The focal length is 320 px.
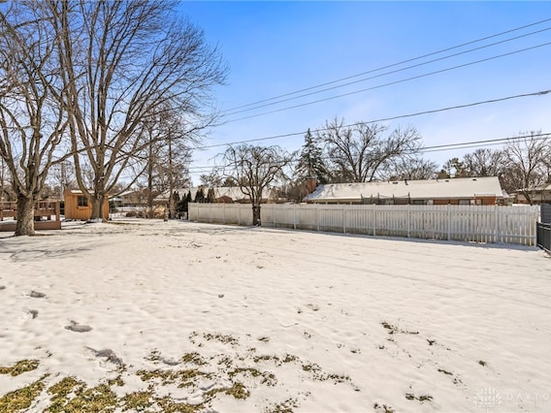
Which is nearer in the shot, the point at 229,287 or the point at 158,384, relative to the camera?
the point at 158,384

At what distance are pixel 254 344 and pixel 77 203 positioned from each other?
90.6 ft

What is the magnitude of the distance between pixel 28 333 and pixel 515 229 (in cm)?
1354

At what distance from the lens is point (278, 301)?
16.0 ft

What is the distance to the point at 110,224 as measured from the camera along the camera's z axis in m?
19.9

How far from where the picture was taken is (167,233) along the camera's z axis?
48.7 ft

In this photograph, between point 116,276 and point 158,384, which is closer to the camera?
point 158,384

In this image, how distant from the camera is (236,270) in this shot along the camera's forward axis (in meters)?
6.97

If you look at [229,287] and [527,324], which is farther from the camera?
[229,287]

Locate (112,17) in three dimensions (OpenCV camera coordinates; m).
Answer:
(-8.94, -10.31, 17.24)

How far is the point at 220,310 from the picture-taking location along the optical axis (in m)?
4.45

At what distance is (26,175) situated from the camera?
12.1 m

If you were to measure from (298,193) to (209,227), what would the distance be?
15.9m

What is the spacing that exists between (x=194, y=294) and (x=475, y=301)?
4.36m

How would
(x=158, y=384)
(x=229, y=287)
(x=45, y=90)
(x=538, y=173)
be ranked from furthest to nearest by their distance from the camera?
1. (x=538, y=173)
2. (x=45, y=90)
3. (x=229, y=287)
4. (x=158, y=384)

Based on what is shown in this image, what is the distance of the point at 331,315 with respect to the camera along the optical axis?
4.28 meters

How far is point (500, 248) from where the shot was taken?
1041 centimetres

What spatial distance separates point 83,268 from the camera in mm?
6737

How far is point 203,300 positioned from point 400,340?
283cm

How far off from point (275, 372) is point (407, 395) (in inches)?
43.5

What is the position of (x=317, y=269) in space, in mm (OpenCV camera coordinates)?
(945, 1409, 7164)

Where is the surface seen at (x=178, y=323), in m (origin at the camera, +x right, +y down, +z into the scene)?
(-1.22, 1.47, 3.98)

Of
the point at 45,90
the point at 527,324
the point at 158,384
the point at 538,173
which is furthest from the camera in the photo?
the point at 538,173
